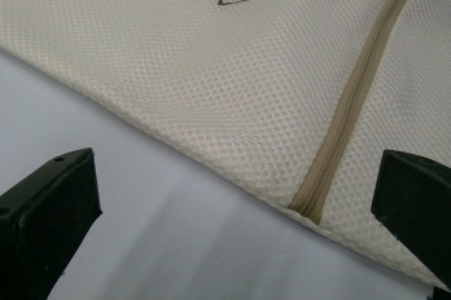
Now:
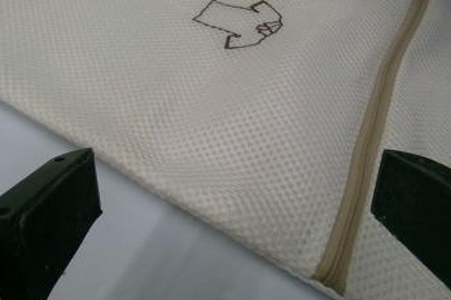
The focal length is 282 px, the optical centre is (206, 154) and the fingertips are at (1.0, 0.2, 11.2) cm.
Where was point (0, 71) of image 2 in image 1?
[0, 20]
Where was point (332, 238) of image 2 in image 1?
[311, 170]
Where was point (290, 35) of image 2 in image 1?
out of view
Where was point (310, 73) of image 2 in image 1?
[301, 25]
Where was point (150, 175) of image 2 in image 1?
[146, 116]
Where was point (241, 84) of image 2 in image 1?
[233, 36]
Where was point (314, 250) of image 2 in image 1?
[292, 180]
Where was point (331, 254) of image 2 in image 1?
[308, 184]
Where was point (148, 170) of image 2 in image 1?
[142, 111]
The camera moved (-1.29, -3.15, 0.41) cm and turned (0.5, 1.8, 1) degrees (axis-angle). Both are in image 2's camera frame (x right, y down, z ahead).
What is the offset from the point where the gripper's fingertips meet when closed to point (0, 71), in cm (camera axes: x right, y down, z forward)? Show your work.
Same point in image 1: (0, 20)
Lens distortion: small
Without the rotation = (0, 20) rotated by (-0.5, -1.8, -1) degrees = (-15, 24)
Disparity in y = 24 - 71 = -47 px
Pixels from centre = 24 - 154 = -130 px
Depth = (focal length * move down - pixels from centre * move ahead) / disparity = (282 * (-3.15) - (-130) * 0.41) / (-47) = (-888.3 - (-53.3)) / (-47) = -835 / (-47) = 17.8 cm
Right of the camera = (x - centre x) * depth / focal length = (0 - 206) * 17.8 / 282 = -13.0 cm
Down from the camera = (y - centre y) * depth / focal length = (71 - 154) * 17.8 / 282 = -5.2 cm
Offset = (right, down, depth) - fingertips = (-13.0, -5.2, 17.8) - (1.0, 0.2, 11.2) = (-14.0, -5.4, 6.6) cm
Is that point where the fingertips would close? no
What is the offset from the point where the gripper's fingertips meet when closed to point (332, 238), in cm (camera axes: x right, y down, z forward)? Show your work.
Same point in image 1: (311, 170)
Lens distortion: small
Without the rotation = (311, 170) rotated by (-0.5, -1.8, -1) degrees = (301, 171)
Disparity in y = 171 - 238 = -67 px
Pixels from centre = 171 - 154 = 17 px
Depth = (focal length * move down - pixels from centre * move ahead) / disparity = (282 * (-3.15) - 17 * 0.41) / (-67) = (-888.3 - 6.97) / (-67) = -895.27 / (-67) = 13.4 cm
Right of the camera = (x - centre x) * depth / focal length = (332 - 206) * 13.4 / 282 = 6.0 cm
Down from the camera = (y - centre y) * depth / focal length = (238 - 154) * 13.4 / 282 = 4.0 cm
Offset = (right, down, depth) - fingertips = (6.0, 4.0, 13.4) - (1.0, 0.2, 11.2) = (5.0, 3.8, 2.2) cm
Is that point where the fingertips would close? no
